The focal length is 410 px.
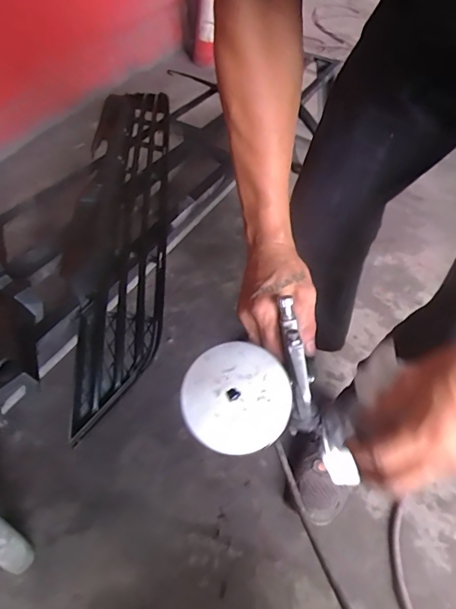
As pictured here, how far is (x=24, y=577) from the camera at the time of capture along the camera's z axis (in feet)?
2.243

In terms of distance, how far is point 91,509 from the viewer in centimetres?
77.3

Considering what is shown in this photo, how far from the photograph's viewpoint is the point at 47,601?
67.0 cm

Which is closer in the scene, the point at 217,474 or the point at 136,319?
the point at 136,319

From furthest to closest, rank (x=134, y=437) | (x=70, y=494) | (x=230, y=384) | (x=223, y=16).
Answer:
1. (x=134, y=437)
2. (x=70, y=494)
3. (x=223, y=16)
4. (x=230, y=384)

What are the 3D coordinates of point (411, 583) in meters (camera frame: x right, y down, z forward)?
(0.345, 0.523, 0.761)

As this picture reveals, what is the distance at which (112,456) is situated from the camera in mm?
844

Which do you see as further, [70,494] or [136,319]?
[70,494]

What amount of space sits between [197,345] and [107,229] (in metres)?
0.418

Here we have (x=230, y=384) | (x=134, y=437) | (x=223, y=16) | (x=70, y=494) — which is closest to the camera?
(x=230, y=384)

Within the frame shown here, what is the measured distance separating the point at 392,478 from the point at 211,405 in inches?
6.08

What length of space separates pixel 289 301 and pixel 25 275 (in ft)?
1.440

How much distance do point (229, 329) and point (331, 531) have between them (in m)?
0.512

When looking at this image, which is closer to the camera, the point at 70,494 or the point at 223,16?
the point at 223,16

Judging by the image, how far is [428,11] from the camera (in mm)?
432

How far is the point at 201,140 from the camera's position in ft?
3.368

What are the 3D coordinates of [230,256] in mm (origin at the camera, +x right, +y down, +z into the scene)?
(7, -149, 1261)

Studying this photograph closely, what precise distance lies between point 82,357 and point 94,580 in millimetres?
414

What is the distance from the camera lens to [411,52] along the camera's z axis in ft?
1.508

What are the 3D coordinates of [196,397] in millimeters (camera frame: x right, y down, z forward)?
(-23, 67, 291)

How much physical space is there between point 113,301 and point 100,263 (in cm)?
7.8

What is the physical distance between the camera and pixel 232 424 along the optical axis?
0.934 ft

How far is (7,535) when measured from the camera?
62.9cm
